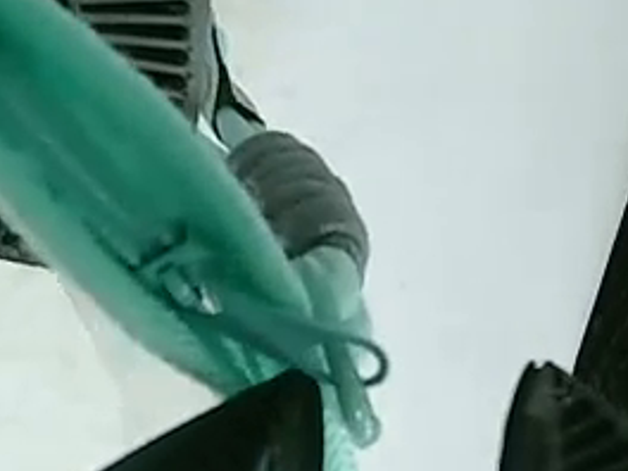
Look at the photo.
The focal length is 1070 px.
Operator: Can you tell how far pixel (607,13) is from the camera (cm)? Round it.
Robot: ~45 centimeters
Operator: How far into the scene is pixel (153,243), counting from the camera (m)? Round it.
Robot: ~0.14 meters
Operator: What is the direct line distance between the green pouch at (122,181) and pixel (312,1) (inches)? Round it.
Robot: ~9 inches
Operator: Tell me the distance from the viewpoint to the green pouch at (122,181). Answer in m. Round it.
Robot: ~0.13 meters
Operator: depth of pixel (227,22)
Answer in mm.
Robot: ~339 millimeters
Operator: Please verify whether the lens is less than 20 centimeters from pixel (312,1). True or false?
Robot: false
